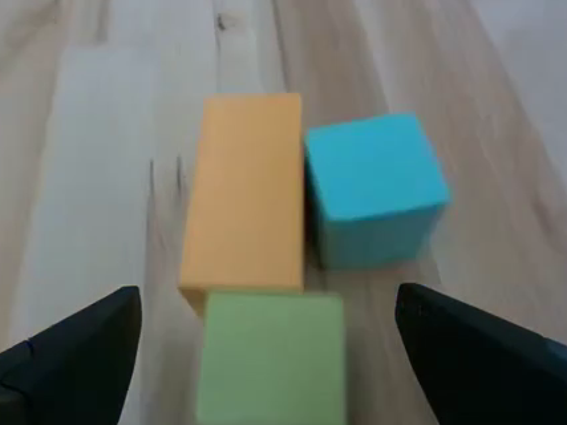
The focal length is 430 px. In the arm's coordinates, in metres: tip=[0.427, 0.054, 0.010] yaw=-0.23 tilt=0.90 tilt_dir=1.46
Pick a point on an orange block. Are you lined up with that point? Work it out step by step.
Orange block: at (243, 239)
Where the gripper would land if it went straight down: (268, 305)
Error right in the image ~ -0.005 m
Error up in the image ~ 0.011 m
Image right, in the arm's axes = (cos(yaw), sin(yaw)) = (cos(-0.23), sin(-0.23)) = (0.974, -0.228)
Image up, in the arm's axes = (-sin(yaw), cos(yaw)) = (0.228, 0.974)
Move = error right * image right + error up * image up = -0.005 * (0.974, -0.228) + 0.011 * (0.228, 0.974) = (-0.002, 0.012) m
Target = tip + move = (0.427, 0.054) + (-0.002, 0.012) = (0.425, 0.066) m
Distance to move = sqrt((-0.002)**2 + 0.012**2) = 0.012 m
Lined up (within 0.02 m)? 0.012 < 0.02, so yes
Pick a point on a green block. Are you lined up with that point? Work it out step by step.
Green block: at (272, 363)
Where the gripper would land if it went straight down: (268, 305)
Error right in the image ~ 0.001 m
Error up in the image ~ -0.017 m
Image right, in the arm's axes = (cos(yaw), sin(yaw)) = (cos(-0.23), sin(-0.23)) = (0.974, -0.228)
Image up, in the arm's axes = (-sin(yaw), cos(yaw)) = (0.228, 0.974)
Move = error right * image right + error up * image up = 0.001 * (0.974, -0.228) + (-0.017) * (0.228, 0.974) = (-0.003, -0.017) m
Target = tip + move = (0.427, 0.054) + (-0.003, -0.017) = (0.424, 0.037) m
Distance to move = sqrt((-0.003)**2 + (-0.017)**2) = 0.017 m
Lined up (within 0.02 m)? 0.017 < 0.02, so yes
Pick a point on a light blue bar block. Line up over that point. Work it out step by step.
Light blue bar block: at (376, 174)
Where the gripper would land if it went straight down: (268, 305)
Error right in the image ~ 0.029 m
Error up in the image ~ 0.026 m
Image right, in the arm's axes = (cos(yaw), sin(yaw)) = (cos(-0.23), sin(-0.23)) = (0.974, -0.228)
Image up, in the arm's axes = (-sin(yaw), cos(yaw)) = (0.228, 0.974)
Move = error right * image right + error up * image up = 0.029 * (0.974, -0.228) + 0.026 * (0.228, 0.974) = (0.034, 0.019) m
Target = tip + move = (0.427, 0.054) + (0.034, 0.019) = (0.461, 0.073) m
Distance to move = sqrt(0.034**2 + 0.019**2) = 0.039 m
Lined up before the move (within 0.02 m)? 0.039 >= 0.02, so no
